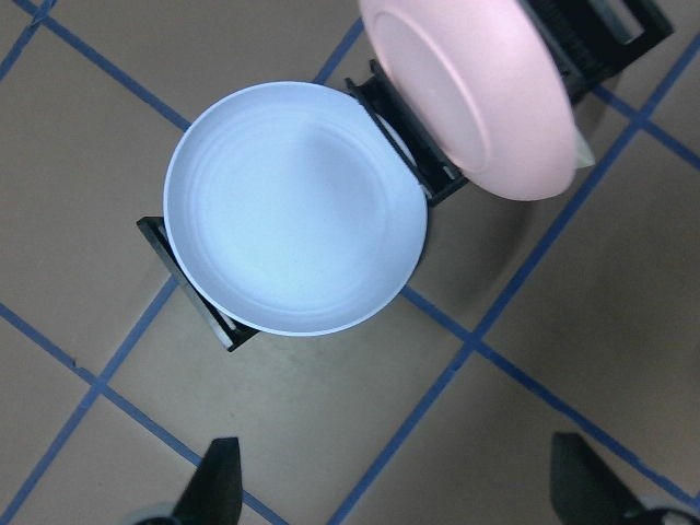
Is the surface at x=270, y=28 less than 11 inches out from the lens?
No
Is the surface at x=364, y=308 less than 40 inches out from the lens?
Yes
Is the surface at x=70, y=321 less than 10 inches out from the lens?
No
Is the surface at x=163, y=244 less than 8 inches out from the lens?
No
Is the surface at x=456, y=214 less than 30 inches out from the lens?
Yes
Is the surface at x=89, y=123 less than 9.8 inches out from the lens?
No
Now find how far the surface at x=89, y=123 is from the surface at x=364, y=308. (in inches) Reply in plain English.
Estimated: 10.5 inches.
